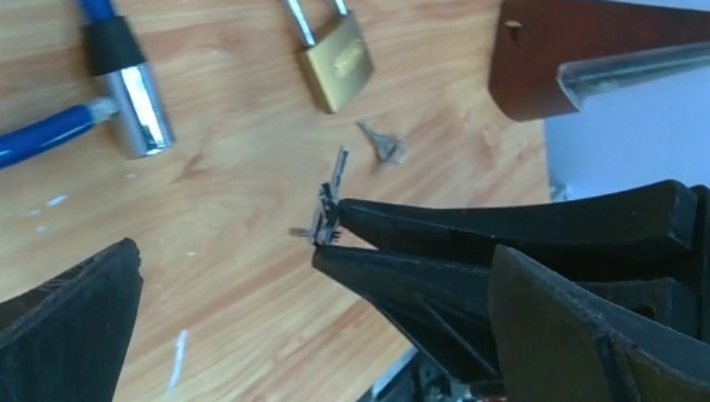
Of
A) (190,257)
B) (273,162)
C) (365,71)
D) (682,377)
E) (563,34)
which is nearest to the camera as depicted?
(682,377)

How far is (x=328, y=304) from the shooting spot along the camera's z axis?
411 millimetres

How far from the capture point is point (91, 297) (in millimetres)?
113

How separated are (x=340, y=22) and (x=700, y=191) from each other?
251 millimetres

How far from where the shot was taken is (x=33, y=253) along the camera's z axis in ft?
0.811

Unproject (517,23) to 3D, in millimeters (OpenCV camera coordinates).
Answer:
(155, -171, 596)

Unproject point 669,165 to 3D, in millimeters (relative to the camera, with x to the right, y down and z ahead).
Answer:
(363, -42, 731)

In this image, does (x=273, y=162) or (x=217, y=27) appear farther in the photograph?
(x=273, y=162)

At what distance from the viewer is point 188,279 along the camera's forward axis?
1.032 ft

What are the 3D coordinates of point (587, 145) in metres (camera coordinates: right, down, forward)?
(0.284, -0.069, 0.773)

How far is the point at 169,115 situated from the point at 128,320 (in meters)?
0.181

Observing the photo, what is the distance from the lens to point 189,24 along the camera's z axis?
306 mm

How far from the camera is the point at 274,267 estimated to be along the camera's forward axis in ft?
1.205

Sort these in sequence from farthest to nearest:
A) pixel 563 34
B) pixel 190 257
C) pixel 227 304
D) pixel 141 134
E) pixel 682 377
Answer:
pixel 563 34, pixel 227 304, pixel 190 257, pixel 141 134, pixel 682 377

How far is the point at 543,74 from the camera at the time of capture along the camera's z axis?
575mm

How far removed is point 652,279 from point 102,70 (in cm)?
21.8

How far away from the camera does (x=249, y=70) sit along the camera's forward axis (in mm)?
343

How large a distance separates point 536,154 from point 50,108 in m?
0.568

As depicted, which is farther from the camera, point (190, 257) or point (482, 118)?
point (482, 118)

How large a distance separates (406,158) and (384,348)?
0.147m

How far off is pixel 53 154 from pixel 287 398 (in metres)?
0.211

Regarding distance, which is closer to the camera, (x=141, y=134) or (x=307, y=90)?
(x=141, y=134)

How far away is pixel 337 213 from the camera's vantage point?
229 millimetres
